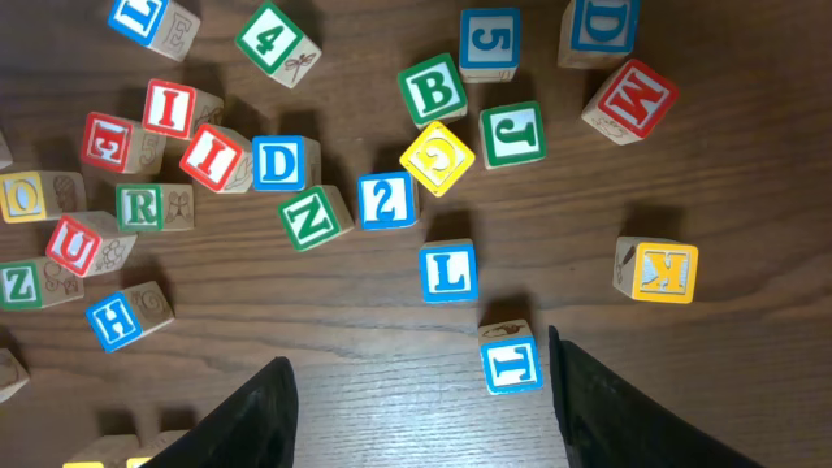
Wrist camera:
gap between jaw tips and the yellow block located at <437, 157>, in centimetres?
14.9 centimetres

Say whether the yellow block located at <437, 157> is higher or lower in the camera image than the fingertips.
higher

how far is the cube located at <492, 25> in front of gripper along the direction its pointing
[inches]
6.6 inches

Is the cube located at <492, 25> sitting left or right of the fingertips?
right

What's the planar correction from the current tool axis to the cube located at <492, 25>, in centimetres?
right by 4.0 centimetres and up by 7.8 centimetres

